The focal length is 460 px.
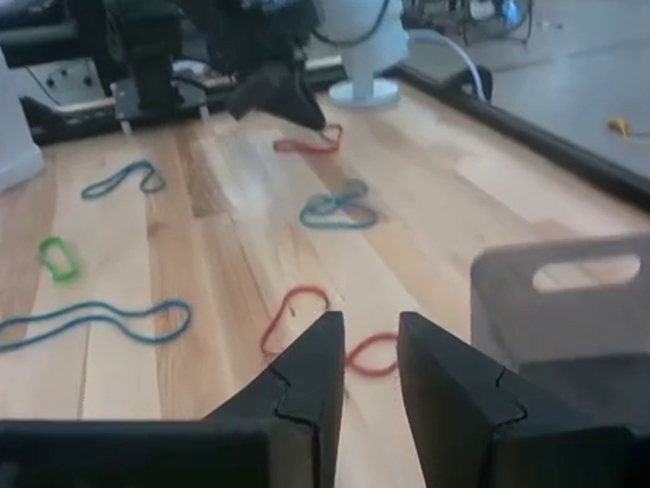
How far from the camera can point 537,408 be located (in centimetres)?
6.2

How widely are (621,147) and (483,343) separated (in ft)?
8.658

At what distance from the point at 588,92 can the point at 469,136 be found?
304.2 cm

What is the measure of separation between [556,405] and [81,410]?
0.278 metres

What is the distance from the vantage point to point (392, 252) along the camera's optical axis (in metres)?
0.368

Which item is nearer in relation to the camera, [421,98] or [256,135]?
[256,135]

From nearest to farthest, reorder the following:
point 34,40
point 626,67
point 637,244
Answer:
point 637,244
point 34,40
point 626,67

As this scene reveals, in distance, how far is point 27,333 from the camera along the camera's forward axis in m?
0.324

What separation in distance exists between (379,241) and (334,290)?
0.229 ft

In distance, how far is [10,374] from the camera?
0.294 meters

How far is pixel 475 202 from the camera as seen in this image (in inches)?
16.45

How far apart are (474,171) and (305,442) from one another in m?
0.453

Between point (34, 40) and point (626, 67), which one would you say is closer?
point (34, 40)

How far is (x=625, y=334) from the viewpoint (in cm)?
26.3

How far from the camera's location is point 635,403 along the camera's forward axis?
0.241 meters

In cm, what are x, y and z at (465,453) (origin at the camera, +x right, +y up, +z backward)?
(2.1, -3.1, -6.7)

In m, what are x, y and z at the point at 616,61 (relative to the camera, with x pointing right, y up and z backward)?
(2.164, 1.351, -3.375)

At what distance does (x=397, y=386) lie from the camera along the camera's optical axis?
264 mm

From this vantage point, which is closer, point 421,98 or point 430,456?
point 430,456

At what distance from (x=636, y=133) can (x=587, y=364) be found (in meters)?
2.799

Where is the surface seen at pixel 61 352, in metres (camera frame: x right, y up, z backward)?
(-0.176, -0.073, -0.306)

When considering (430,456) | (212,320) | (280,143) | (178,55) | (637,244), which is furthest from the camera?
(178,55)

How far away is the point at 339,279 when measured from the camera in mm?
346
